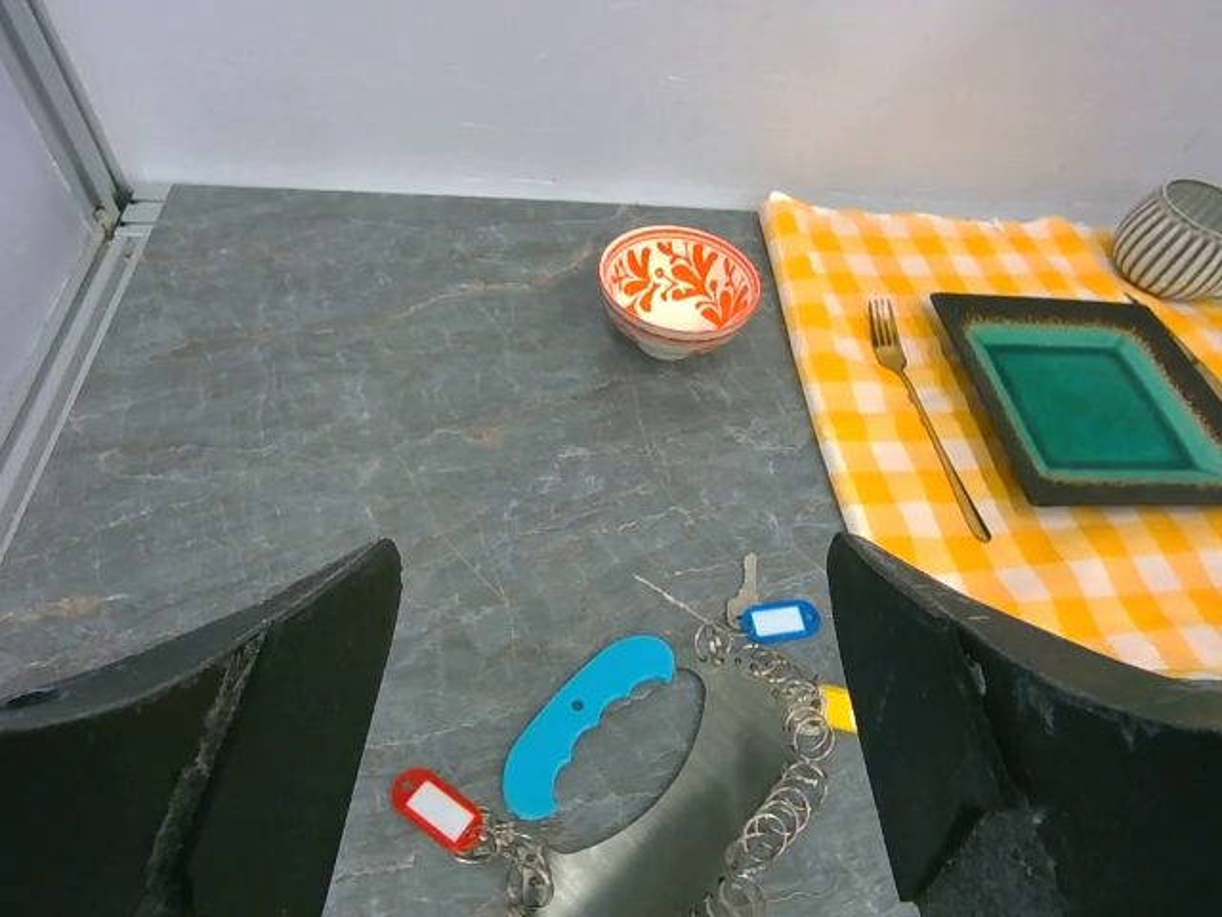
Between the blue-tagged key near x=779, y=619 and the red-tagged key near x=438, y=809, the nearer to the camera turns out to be the red-tagged key.
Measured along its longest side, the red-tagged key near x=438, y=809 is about 5 cm.
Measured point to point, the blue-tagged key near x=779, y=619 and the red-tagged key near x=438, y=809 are 21 cm apart.
